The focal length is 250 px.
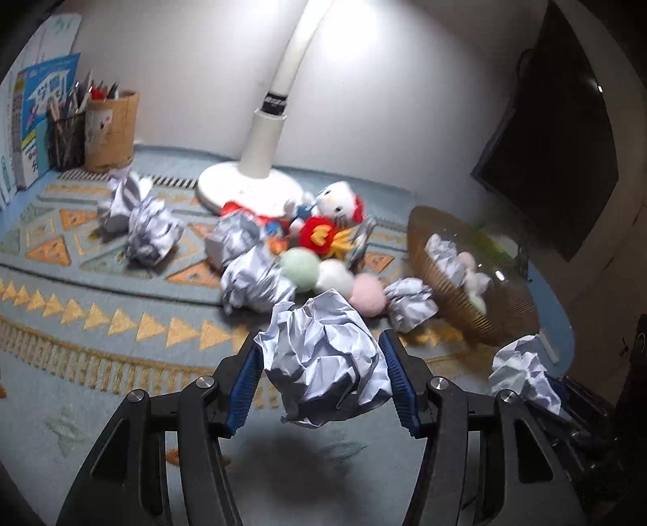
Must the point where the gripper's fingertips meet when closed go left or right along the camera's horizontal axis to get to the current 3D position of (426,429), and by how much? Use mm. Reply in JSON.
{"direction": "right", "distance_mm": 34}

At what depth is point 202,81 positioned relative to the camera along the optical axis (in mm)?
277

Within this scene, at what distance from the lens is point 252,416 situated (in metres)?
0.146

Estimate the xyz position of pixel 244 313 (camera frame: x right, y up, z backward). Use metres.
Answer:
(-0.065, -0.037, -0.205)

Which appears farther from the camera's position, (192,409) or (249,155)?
(249,155)

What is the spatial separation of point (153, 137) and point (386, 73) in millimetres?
422

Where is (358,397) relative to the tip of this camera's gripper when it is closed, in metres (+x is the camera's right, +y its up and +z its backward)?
(0.015, -0.015, 0.042)

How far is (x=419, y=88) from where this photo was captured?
34.2 cm

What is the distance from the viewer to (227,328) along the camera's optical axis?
0.188 meters

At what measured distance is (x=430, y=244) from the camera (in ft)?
1.154

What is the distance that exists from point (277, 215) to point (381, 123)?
0.278 m

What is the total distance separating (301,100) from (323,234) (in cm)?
26.0

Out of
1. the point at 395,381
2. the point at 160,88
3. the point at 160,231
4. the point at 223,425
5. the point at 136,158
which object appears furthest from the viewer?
the point at 136,158

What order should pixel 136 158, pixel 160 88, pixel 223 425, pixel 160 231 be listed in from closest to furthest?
pixel 223 425
pixel 160 231
pixel 160 88
pixel 136 158

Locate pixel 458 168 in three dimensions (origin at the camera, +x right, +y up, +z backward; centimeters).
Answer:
(32.0, 23.5, -47.8)

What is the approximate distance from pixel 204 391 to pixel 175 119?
0.433 metres

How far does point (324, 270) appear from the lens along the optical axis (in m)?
0.240

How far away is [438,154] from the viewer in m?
0.449

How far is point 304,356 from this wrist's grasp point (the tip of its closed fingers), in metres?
0.041

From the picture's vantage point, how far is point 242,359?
9.1 cm

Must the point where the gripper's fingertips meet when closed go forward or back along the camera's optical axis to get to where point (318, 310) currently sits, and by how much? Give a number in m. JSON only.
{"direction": "back", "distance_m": 0.025}

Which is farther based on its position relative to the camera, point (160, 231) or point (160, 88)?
point (160, 88)

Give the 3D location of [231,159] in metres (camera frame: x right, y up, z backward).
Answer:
(-0.158, 0.194, -0.387)

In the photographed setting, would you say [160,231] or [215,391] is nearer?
[215,391]

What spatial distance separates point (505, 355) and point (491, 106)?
1.782ft

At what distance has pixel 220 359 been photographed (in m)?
0.168

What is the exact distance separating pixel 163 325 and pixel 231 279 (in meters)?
0.070
